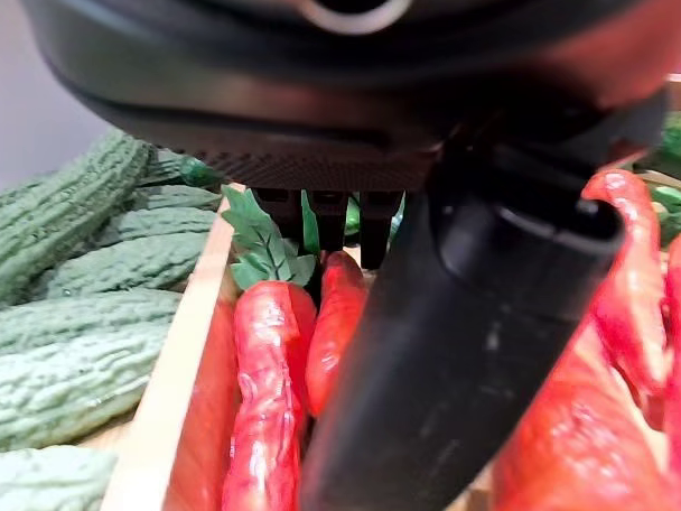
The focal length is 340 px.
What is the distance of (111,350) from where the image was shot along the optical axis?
13.6 cm

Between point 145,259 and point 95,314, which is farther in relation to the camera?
point 145,259

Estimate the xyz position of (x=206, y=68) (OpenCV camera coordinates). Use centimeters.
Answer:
(-1.7, -2.4, 4.6)

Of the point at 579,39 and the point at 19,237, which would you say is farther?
the point at 19,237

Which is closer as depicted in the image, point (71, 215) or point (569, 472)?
point (569, 472)

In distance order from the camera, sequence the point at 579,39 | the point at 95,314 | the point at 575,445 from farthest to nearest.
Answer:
the point at 95,314, the point at 575,445, the point at 579,39

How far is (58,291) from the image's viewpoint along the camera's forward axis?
0.586ft

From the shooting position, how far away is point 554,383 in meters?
0.071

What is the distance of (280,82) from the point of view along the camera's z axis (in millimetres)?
47

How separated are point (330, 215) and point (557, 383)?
9.1cm

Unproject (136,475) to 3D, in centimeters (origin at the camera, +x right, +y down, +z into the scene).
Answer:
(-4.4, 4.8, 7.4)

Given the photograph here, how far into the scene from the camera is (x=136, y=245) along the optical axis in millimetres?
204

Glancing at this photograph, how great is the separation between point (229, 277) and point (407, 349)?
0.092 metres

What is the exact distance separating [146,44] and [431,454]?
0.073 m

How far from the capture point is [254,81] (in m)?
0.047

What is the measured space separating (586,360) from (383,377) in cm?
5.7

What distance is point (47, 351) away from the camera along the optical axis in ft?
0.443

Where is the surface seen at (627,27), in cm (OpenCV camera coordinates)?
(3.3, -2.6, 3.9)

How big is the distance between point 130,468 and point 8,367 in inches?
3.75

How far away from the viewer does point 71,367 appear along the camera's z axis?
13.1cm

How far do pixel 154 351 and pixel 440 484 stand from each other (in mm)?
121

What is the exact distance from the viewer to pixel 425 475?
0.059 m

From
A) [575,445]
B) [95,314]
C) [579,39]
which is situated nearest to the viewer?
[579,39]
